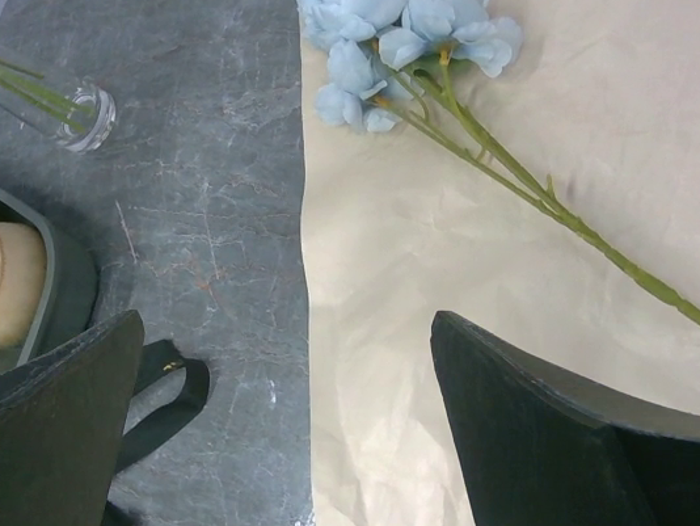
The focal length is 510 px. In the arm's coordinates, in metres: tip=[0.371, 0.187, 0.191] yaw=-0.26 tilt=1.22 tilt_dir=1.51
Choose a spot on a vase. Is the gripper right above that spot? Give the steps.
Vase: at (66, 106)
Where the gripper would land: (432, 367)
Gap right in the image ≈ -0.297 m
Gap up in the image ≈ 0.243 m
Image right, in the arm's axes = (cos(yaw), sin(yaw)) = (cos(-0.26), sin(-0.26)) = (0.966, -0.257)
Image up, in the arm's axes = (-sin(yaw), cos(yaw)) = (0.257, 0.966)
Move = gap right × image right + gap up × image up = -0.297 × (0.966, -0.257) + 0.243 × (0.257, 0.966) = (-0.224, 0.311) m
New position = tip + move = (0.371, 0.187) + (-0.224, 0.311) = (0.147, 0.498) m
Distance to move = √((-0.224)² + 0.311²) = 0.383 m
Lined up (within 0.02 m)? 0.383 ≥ 0.02, so no
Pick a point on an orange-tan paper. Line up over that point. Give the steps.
Orange-tan paper: at (604, 102)
Where the gripper would land: (432, 367)
Gap right in the image ≈ 0.111 m
Gap up in the image ≈ 0.138 m
Image right, in the arm's axes = (cos(yaw), sin(yaw)) = (cos(-0.26), sin(-0.26)) = (0.966, -0.257)
Image up, in the arm's axes = (-sin(yaw), cos(yaw)) = (0.257, 0.966)
Move = gap right × image right + gap up × image up = 0.111 × (0.966, -0.257) + 0.138 × (0.257, 0.966) = (0.143, 0.105) m
New position = tip + move = (0.371, 0.187) + (0.143, 0.105) = (0.514, 0.292) m
Distance to move = √(0.143² + 0.105²) = 0.177 m
Lined up to begin with (within 0.02 m)? 0.177 ≥ 0.02, so no
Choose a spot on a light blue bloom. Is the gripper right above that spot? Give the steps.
Light blue bloom: at (445, 13)
Where the gripper would land: (432, 367)
Gap right in the image ≈ 0.040 m
Gap up in the image ≈ 0.179 m
Image right, in the arm's axes = (cos(yaw), sin(yaw)) = (cos(-0.26), sin(-0.26)) = (0.966, -0.257)
Image up, in the arm's axes = (-sin(yaw), cos(yaw)) = (0.257, 0.966)
Move = gap right × image right + gap up × image up = 0.040 × (0.966, -0.257) + 0.179 × (0.257, 0.966) = (0.085, 0.163) m
New position = tip + move = (0.371, 0.187) + (0.085, 0.163) = (0.456, 0.350) m
Distance to move = √(0.085² + 0.163²) = 0.184 m
Lined up (within 0.02 m)? 0.184 ≥ 0.02, so no
